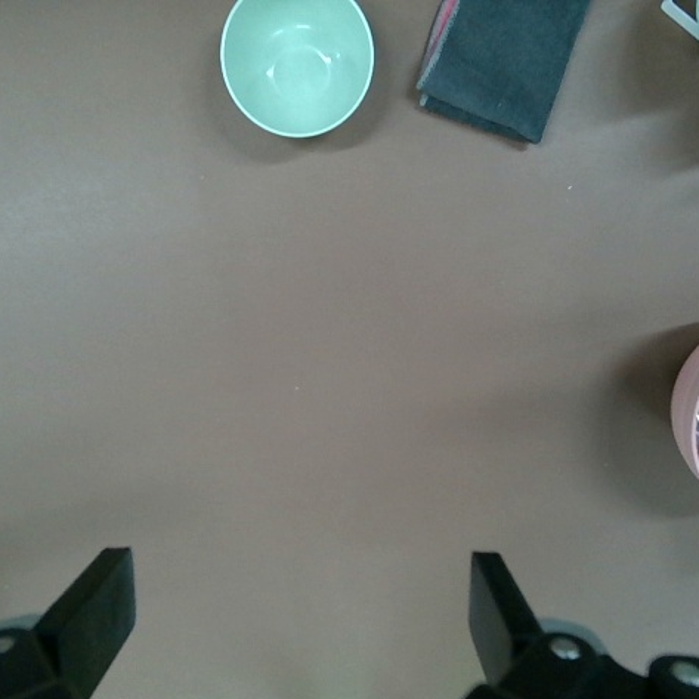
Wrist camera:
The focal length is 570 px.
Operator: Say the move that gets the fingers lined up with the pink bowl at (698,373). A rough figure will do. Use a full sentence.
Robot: The horizontal and vertical correction to target the pink bowl at (698,373) is 31 cm right and 1 cm up.
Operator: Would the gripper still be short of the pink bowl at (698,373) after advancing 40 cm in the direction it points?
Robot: No.
